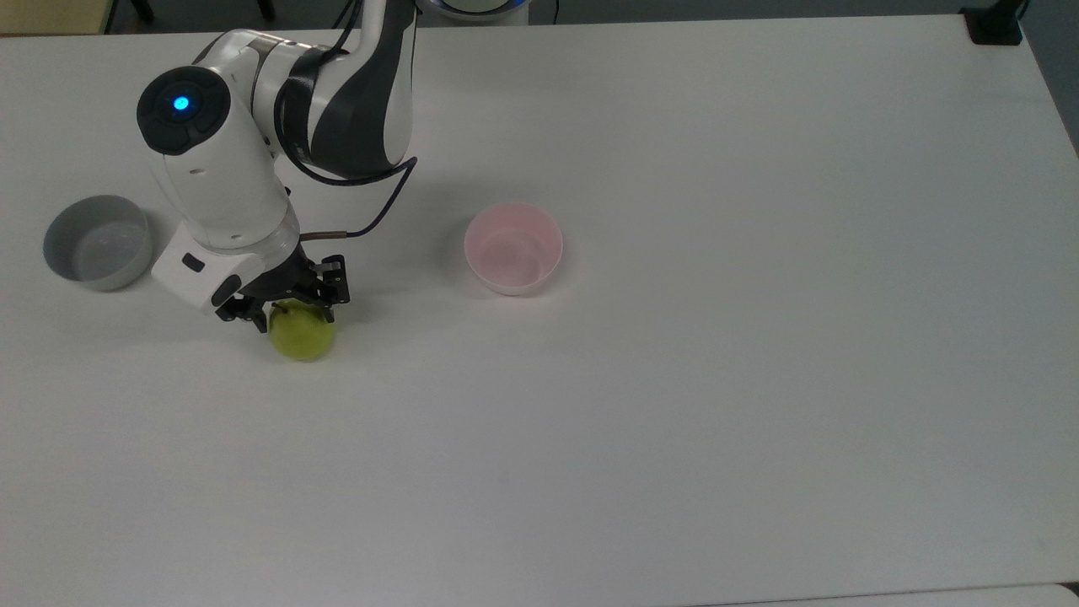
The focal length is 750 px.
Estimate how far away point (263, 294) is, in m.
0.72
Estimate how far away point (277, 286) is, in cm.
71.7
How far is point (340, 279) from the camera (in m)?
0.77
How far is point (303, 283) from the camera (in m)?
0.77
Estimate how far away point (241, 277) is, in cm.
65.6
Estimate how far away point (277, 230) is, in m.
0.65
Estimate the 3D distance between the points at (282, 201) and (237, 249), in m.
0.06
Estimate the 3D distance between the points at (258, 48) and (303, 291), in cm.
25.8
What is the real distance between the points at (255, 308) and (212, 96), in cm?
29.0
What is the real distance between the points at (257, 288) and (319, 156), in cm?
16.6
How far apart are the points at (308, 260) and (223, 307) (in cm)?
10.4
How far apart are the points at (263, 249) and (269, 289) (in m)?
0.07
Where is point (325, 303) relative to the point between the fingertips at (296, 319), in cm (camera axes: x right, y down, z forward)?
4.5, -1.7, -4.1
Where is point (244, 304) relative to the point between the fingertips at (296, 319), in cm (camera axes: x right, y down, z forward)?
-3.9, -1.6, -5.0
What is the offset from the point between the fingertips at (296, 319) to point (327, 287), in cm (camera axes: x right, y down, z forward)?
4.5, -3.6, -3.3
